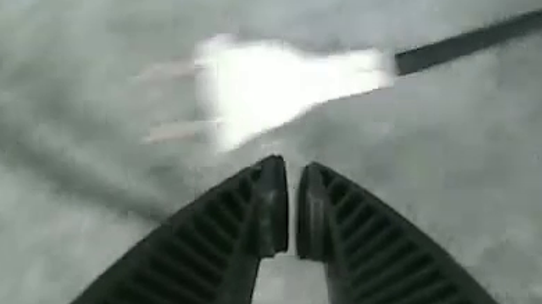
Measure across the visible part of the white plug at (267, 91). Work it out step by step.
Real size ≈ 2.3 cm
Edges: (247, 41), (280, 124)
Size in the image = sqrt((280 - 247)^2 + (124 - 41)^2) = 89 px
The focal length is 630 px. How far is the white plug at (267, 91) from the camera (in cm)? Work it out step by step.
Depth = focal length * real size / size in the image = 630 * 2.3 / 89 = 16.3 cm
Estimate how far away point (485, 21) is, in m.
0.158
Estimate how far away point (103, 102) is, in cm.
14.4
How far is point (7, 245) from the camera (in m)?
0.150
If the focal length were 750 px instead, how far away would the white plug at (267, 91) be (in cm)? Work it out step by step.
Depth = focal length * real size / size in the image = 750 * 2.3 / 89 = 19.4 cm
